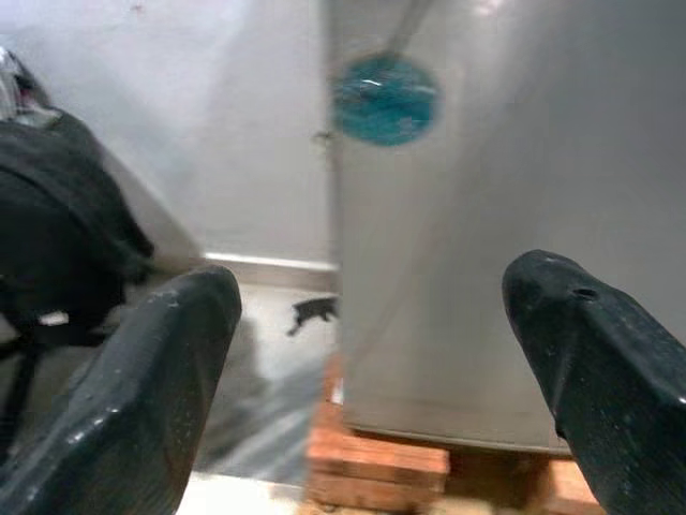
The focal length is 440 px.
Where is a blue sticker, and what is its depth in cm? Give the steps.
Pixel: (384, 97)
Opposite edges: (334, 100), (437, 100)
Size in the image = 437 - 334 = 103 px
True size ≈ 7.5 cm
Distance = focal length × true size / size in the image = 440 × 7.5 / 103 = 32.0 cm
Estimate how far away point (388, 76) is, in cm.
30.9
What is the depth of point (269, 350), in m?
0.971
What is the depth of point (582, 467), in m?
0.078
